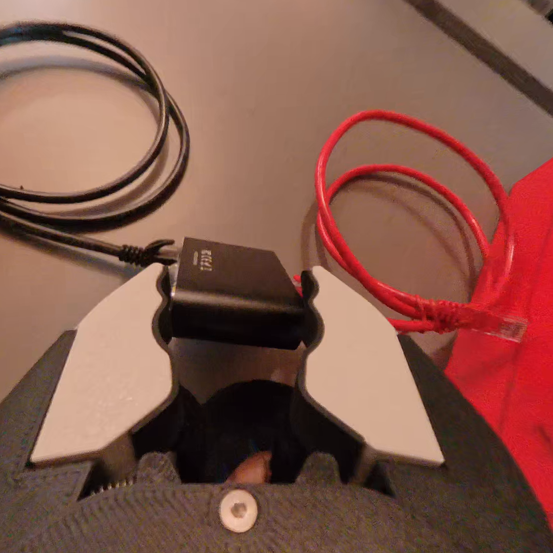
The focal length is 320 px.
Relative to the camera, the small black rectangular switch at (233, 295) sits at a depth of 116 millimeters.
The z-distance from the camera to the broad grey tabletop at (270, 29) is 278 millimeters.
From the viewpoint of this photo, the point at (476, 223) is 269 millimeters away.
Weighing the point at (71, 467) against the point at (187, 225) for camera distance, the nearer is the point at (71, 467).
